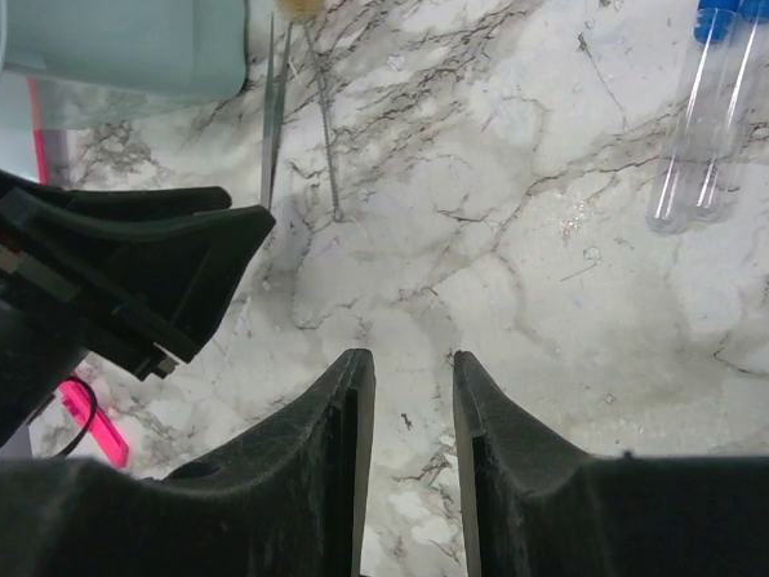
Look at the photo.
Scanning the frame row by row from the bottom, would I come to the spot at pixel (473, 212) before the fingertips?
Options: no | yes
no
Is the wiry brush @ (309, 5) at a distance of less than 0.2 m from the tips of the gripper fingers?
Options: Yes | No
No
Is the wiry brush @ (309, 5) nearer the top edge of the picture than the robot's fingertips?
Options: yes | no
yes
